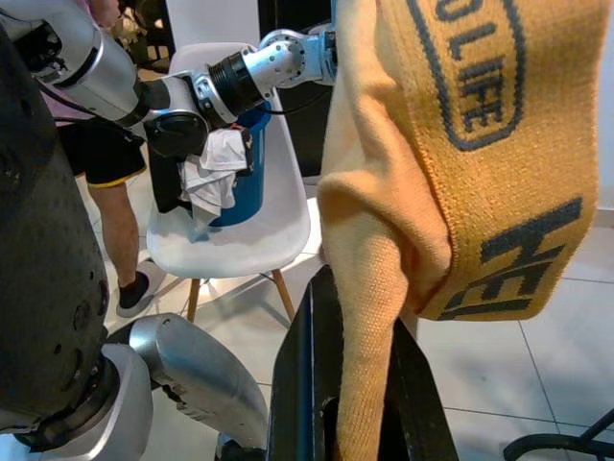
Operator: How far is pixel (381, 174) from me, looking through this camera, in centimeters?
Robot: ~6.7 cm
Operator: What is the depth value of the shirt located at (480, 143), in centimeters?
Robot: ~7.1 cm
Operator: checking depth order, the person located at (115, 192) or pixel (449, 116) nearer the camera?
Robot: Pixel (449, 116)
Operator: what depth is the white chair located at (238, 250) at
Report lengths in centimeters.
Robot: ~88.1 cm
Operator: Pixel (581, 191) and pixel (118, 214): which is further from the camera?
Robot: Pixel (118, 214)
